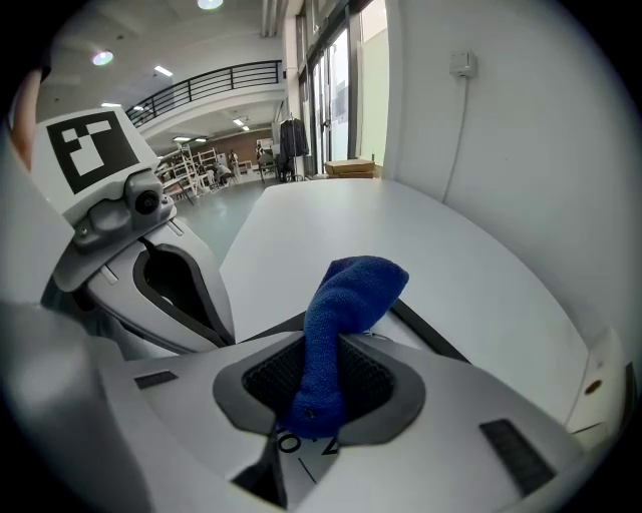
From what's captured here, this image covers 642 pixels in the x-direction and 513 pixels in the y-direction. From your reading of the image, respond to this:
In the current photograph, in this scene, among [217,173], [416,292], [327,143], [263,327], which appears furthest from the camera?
[217,173]

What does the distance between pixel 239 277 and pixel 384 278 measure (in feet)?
0.563

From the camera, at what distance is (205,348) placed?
2.87 inches

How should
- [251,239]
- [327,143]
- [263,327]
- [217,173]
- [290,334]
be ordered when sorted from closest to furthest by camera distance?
[290,334] → [263,327] → [251,239] → [327,143] → [217,173]

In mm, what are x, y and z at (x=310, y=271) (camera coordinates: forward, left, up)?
(188, 14, -18)

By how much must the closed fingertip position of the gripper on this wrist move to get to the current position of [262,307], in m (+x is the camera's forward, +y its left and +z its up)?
(0.040, 0.054, 0.001)

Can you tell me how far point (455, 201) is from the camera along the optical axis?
401 mm

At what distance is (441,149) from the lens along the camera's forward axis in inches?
15.23

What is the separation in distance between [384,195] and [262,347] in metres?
0.502

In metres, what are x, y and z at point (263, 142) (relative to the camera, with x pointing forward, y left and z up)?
(3.657, 1.696, 3.335)

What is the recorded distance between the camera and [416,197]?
0.450 meters

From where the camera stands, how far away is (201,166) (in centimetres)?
362.4

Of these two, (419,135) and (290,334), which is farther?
(419,135)

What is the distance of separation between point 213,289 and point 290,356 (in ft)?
0.246

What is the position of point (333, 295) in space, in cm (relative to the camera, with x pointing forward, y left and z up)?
(10.6, -0.9, -2.8)

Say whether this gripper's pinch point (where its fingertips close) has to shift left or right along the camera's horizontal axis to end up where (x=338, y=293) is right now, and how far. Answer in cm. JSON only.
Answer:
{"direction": "right", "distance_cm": 1.9}

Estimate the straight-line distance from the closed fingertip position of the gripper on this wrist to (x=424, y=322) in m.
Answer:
0.100

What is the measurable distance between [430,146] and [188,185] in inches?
220.91

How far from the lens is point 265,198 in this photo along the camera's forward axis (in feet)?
1.487

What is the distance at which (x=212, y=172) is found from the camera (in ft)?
12.402

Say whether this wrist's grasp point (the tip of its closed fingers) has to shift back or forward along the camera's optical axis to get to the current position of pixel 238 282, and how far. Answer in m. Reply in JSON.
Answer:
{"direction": "forward", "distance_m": 0.068}

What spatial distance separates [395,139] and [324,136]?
181.1 centimetres

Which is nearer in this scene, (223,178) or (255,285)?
(255,285)

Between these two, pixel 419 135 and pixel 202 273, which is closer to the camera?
pixel 202 273

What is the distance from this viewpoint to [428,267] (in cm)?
18.6

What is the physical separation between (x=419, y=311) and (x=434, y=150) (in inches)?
24.40

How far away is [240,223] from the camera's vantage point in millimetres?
2113
